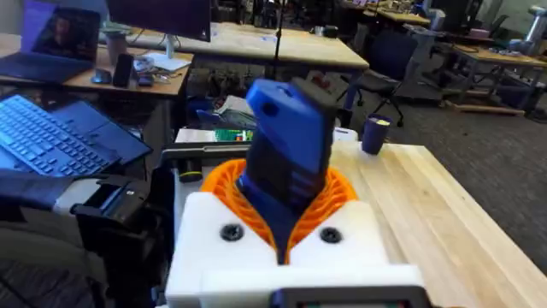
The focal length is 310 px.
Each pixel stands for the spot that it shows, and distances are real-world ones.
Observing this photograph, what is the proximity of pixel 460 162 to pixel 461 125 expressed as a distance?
102.8 cm

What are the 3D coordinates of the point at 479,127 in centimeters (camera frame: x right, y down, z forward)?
(248.4, -27.4, 384.2)

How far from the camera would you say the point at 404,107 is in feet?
13.393

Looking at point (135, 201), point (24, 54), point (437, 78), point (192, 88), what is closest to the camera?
point (135, 201)

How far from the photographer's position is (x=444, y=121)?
385.8 cm

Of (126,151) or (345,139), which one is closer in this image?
(126,151)

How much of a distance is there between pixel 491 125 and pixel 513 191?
1595 millimetres

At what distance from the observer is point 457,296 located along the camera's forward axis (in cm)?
54.0

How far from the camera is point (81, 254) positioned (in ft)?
1.198

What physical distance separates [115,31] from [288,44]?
1.447 metres

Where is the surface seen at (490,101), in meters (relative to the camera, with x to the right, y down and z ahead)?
(3.105, -0.699, 4.551)

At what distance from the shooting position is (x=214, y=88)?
311.3 cm

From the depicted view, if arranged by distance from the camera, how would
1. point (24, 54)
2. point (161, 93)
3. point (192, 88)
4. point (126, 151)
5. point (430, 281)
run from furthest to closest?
point (192, 88) → point (24, 54) → point (161, 93) → point (126, 151) → point (430, 281)

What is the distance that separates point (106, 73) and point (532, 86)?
527.0cm

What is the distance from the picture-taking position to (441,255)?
617 mm

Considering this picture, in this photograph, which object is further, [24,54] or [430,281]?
[24,54]

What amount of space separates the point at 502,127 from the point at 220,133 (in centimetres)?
427.5

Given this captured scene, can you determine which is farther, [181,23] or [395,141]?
[395,141]

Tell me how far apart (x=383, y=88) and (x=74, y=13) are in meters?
2.653

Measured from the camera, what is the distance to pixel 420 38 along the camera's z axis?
4240 millimetres

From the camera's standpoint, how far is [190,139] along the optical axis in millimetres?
868

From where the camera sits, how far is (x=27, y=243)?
356 millimetres

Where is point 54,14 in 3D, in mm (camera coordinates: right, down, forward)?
(-1087, -656, 1522)
